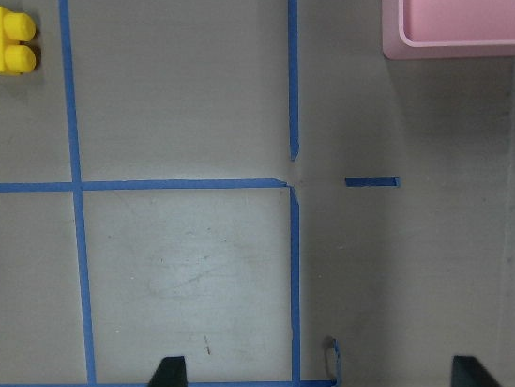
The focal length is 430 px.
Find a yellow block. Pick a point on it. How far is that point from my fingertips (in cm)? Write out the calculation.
Where the fingertips would meet: at (322, 362), depth ≈ 16.0 cm
Yellow block: at (9, 28), depth ≈ 43.2 cm
Ahead = object depth − fingertip depth = 43.2 − 16.0 = 27.2 cm
Right of the fingertips ≈ -29.1 cm
Down from the fingertips ≈ -23.5 cm
Straight-line distance = √(ahead² + right² + down²) = √(27.2² + (-29.1)² + (-23.5)²) = 46.2 cm
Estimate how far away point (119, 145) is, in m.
0.475
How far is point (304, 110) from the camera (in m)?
0.471
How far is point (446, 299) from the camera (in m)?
0.502
